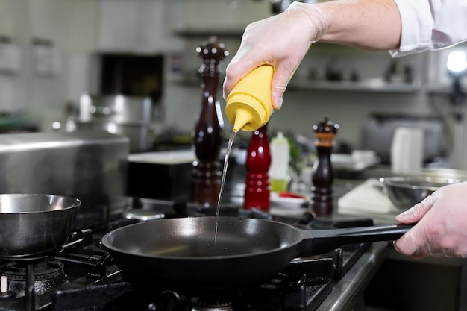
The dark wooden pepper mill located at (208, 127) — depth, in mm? It's 1899 mm away.
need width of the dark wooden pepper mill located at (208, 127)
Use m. I'd estimate 0.057 m.
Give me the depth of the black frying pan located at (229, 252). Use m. It's 1.416 m away.
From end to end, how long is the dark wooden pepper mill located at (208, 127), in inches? 14.9 in.
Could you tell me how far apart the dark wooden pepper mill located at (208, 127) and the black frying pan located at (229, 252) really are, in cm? roughly 53.5 cm
